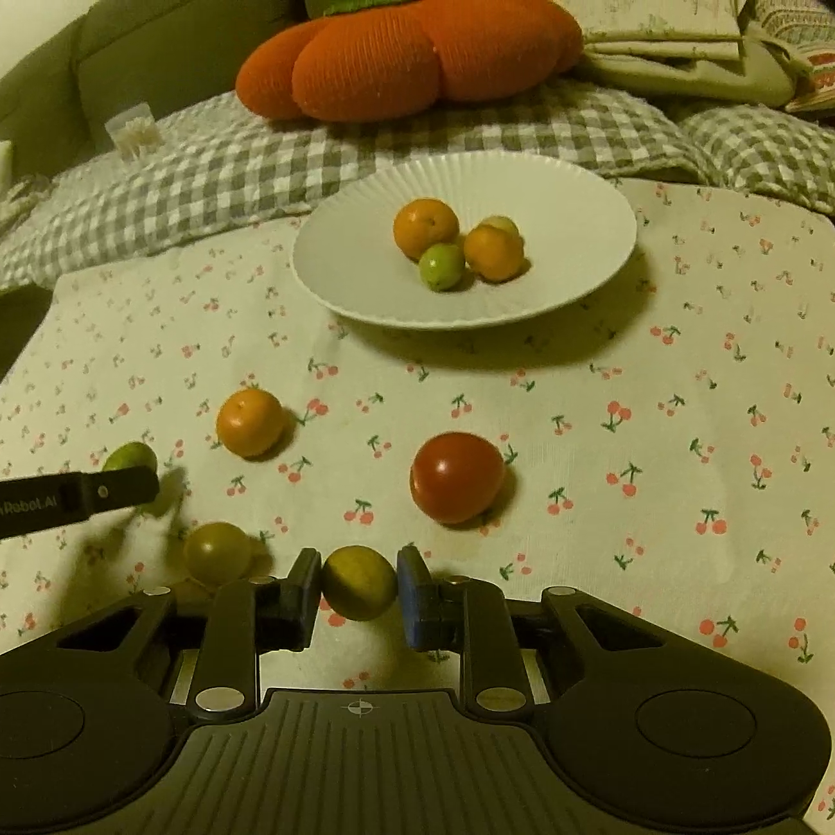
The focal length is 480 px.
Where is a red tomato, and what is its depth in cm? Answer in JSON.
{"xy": [458, 471], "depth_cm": 17.8}
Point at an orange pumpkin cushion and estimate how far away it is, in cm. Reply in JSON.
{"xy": [384, 62], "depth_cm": 29.2}
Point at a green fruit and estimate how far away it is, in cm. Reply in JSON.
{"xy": [441, 265], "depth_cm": 26.1}
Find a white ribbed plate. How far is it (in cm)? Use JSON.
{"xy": [577, 221], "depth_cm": 25.8}
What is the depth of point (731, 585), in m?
0.141
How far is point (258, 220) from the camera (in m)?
0.394
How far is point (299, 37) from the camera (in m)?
0.325
